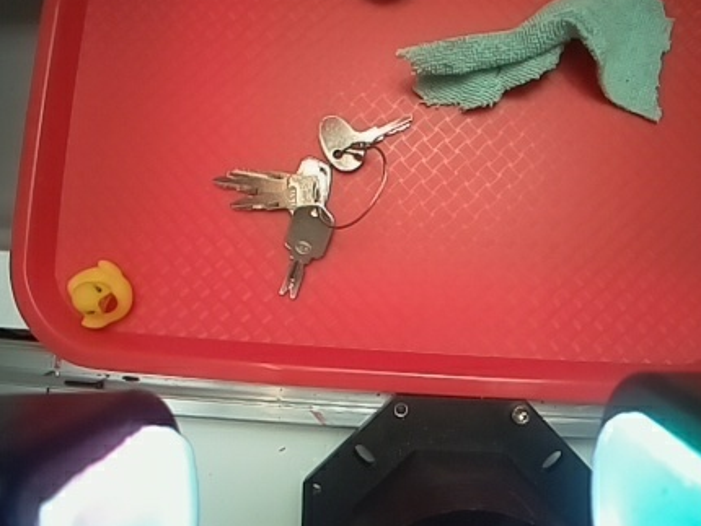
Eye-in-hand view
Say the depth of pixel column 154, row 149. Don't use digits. Thirty-one centimetres
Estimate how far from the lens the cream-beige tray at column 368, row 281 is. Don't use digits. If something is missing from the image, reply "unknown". unknown
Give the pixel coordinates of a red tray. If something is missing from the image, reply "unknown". column 586, row 303
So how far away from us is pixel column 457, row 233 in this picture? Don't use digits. Thirty centimetres
